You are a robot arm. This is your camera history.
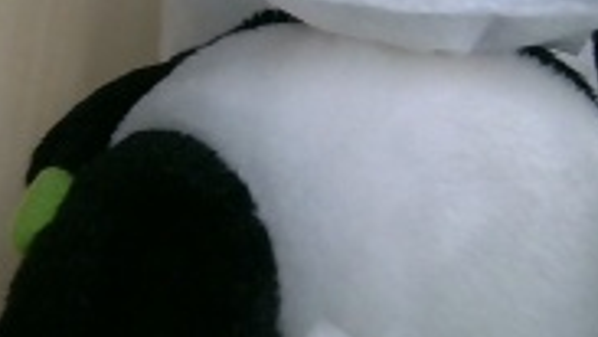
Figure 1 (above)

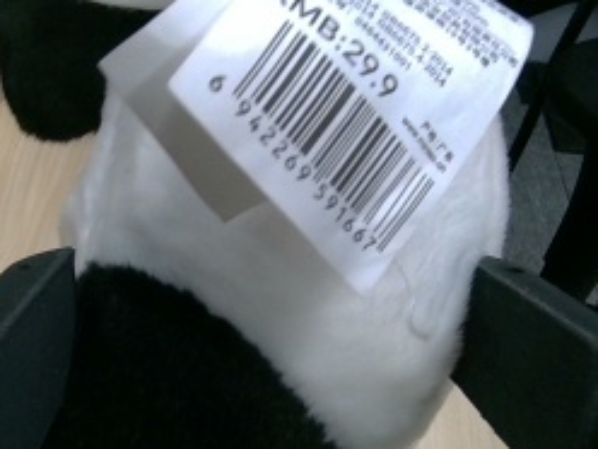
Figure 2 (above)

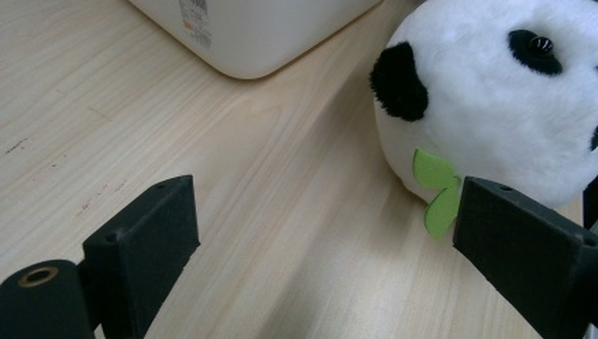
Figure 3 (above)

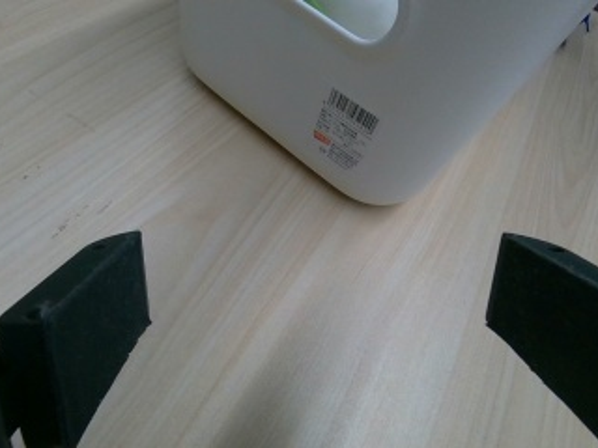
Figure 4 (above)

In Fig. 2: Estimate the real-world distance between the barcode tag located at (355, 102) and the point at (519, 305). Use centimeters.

about 4.3 centimeters

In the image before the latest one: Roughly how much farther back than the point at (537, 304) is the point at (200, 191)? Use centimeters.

about 11.5 centimeters

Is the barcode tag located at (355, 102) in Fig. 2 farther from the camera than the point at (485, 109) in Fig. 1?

no

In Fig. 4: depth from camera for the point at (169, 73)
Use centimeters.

about 24.5 centimeters

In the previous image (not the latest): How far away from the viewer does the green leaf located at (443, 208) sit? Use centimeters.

about 15.9 centimeters

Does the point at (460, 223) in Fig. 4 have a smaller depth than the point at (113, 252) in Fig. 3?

no

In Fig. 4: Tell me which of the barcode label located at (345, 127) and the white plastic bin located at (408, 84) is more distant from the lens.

the barcode label

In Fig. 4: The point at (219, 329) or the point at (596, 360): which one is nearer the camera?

the point at (596, 360)

